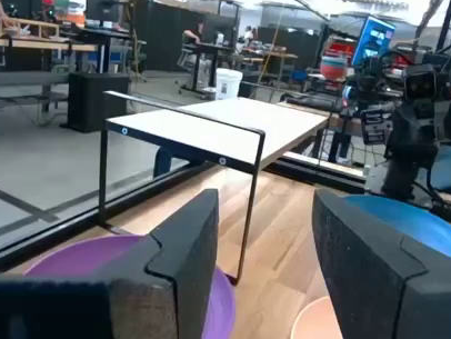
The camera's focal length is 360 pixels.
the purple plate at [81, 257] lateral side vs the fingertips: left
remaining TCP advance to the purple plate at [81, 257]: 22 centimeters
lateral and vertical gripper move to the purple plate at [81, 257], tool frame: left: 18 centimeters, down: 19 centimeters
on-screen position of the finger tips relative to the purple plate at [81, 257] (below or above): above
